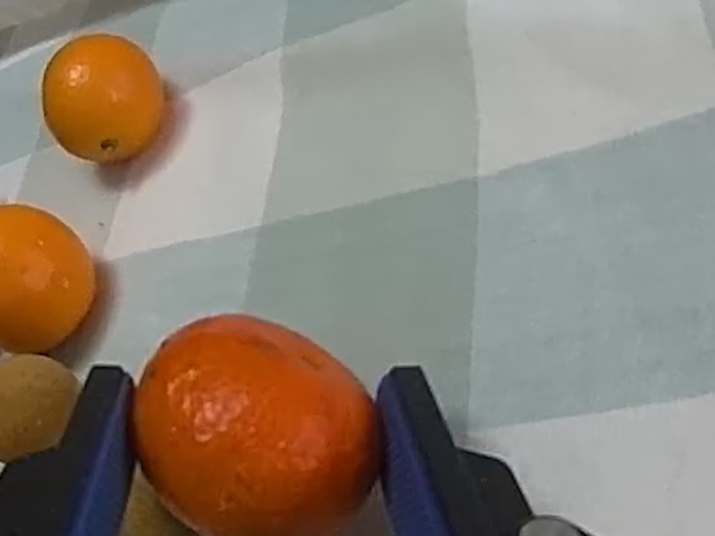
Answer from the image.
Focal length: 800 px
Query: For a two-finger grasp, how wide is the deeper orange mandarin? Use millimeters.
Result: 37 millimeters
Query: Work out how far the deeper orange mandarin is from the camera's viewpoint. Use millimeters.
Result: 100 millimeters
